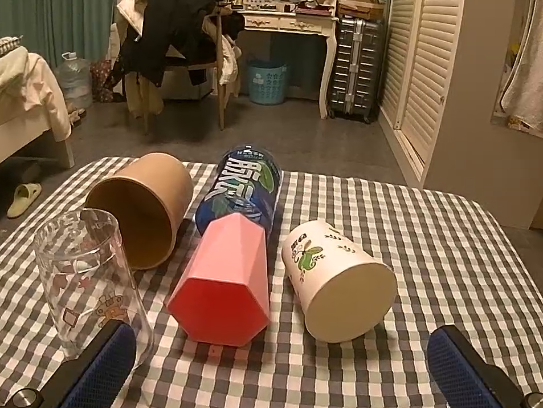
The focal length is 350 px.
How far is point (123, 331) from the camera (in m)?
0.096
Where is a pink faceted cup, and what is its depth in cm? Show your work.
Location: (224, 291)
Edges: (188, 261), (269, 305)
Apparent size = √((269 - 188)² + (305 - 261)²) = 92 px
Real size ≈ 6.0 cm
Distance = focal length · real size / apparent size = 350 · 6.0 / 92 = 22.8 cm
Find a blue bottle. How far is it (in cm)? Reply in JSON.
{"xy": [241, 185], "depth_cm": 30.0}
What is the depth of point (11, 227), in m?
1.089
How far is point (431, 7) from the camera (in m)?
1.420
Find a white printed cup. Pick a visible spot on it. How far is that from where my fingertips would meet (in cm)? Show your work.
Where the fingertips would meet: pixel (286, 320), depth ≈ 12.9 cm
White printed cup: pixel (338, 288), depth ≈ 22.3 cm
Forward = object depth - fingertip depth = 22.3 - 12.9 = 9.4 cm
Right of the fingertips ≈ 3.4 cm
Down from the fingertips ≈ 0.5 cm
Straight-line distance = √(forward² + right² + down²) = √(9.4² + 3.4² + 0.5²) = 10.0 cm
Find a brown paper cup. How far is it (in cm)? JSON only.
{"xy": [144, 211], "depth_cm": 34.5}
